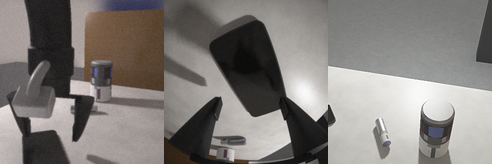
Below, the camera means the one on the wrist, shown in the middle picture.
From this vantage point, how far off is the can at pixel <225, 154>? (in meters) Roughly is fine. 0.24
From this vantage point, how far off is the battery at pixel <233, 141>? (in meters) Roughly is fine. 0.21
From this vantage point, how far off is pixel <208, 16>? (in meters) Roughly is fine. 0.08
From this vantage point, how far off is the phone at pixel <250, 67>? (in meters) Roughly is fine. 0.11
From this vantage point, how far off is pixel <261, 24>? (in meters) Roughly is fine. 0.08
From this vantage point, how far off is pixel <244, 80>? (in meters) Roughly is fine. 0.12
